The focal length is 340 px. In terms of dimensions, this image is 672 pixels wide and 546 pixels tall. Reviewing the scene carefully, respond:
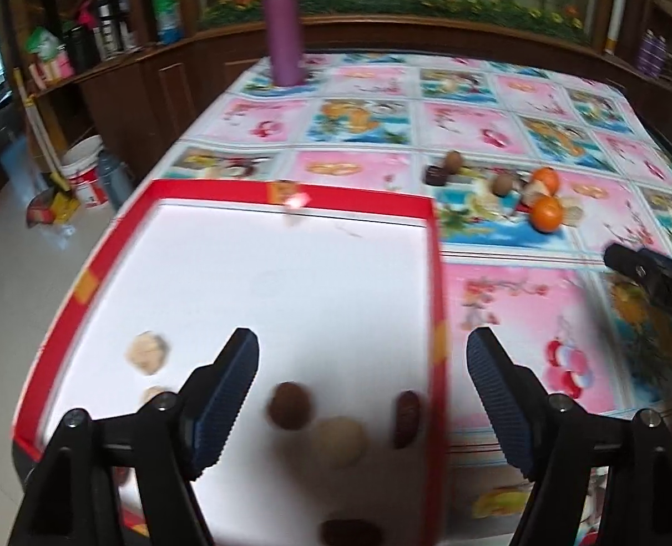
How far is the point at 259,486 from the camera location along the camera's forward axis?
15.2 cm

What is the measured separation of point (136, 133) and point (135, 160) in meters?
0.167

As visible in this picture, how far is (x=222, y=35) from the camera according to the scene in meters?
1.072

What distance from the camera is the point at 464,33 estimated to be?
0.987 m

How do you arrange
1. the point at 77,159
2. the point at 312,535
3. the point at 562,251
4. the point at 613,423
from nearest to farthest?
the point at 613,423
the point at 312,535
the point at 562,251
the point at 77,159

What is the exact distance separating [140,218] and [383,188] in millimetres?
229

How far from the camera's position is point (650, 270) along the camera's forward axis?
5.29 inches

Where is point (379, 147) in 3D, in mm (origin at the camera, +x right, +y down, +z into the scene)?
(46, -137, 354)

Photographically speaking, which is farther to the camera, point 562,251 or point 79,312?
point 562,251

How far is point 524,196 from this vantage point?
27.6 centimetres

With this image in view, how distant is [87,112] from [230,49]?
1119 mm

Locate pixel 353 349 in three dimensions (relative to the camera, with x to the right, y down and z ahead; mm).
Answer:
(10, 47, 205)

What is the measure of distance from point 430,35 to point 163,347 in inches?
52.03

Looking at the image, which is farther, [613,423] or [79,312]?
[79,312]

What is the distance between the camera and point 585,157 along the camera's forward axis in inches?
13.42

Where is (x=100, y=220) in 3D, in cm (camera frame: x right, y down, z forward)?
(-126.4, -24.8, 148.8)

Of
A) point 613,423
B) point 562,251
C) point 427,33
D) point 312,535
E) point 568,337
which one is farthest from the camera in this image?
point 427,33

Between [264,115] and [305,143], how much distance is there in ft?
0.367

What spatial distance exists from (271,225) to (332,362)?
0.131 metres

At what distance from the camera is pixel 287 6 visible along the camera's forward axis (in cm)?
39.7

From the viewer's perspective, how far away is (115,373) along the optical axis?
19.3cm

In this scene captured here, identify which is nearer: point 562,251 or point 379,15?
point 562,251

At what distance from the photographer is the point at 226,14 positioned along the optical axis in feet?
3.473
